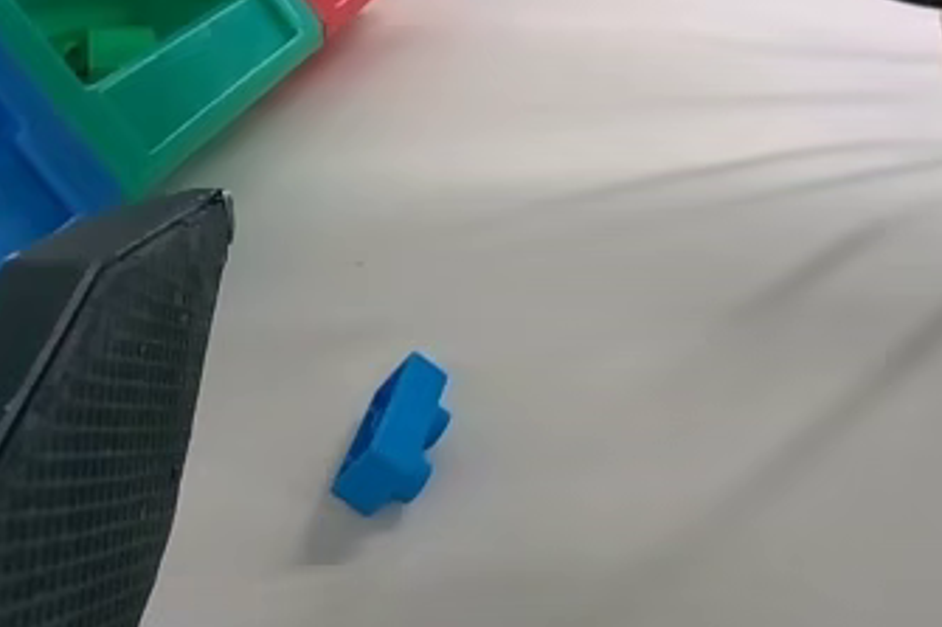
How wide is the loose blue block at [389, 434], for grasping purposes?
1.5 cm
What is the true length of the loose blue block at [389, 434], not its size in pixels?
3.6 cm
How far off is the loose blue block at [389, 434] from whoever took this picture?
21.7 cm
